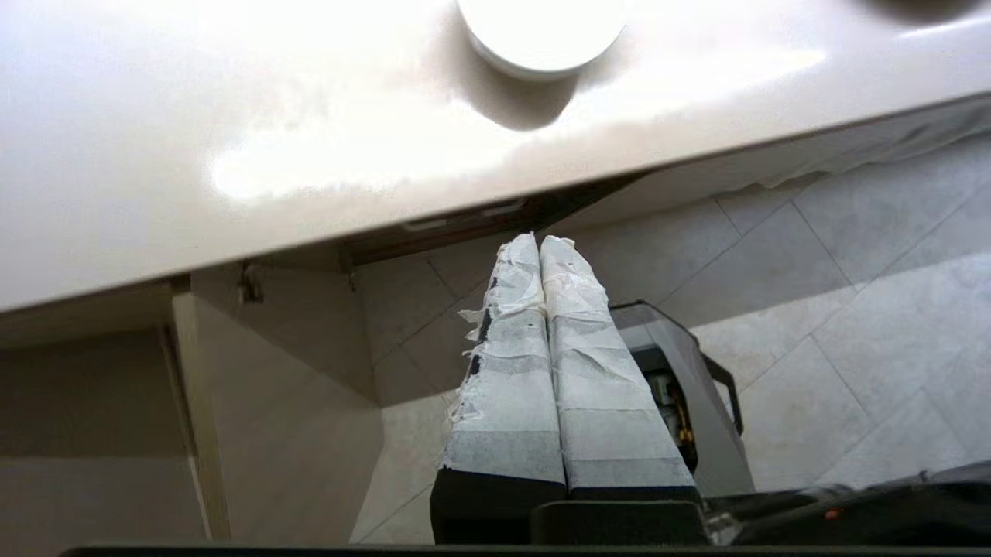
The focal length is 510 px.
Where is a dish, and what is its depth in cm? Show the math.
Position in the image: (541, 31)
Edge pixels: (470, 40), (615, 40)
Apparent size = 615 - 470 = 145 px
Real size ≈ 9.4 cm
Distance = focal length × real size / apparent size = 510 × 9.4 / 145 = 33.1 cm
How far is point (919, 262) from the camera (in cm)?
142.2
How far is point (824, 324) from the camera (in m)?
1.385
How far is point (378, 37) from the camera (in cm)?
37.3
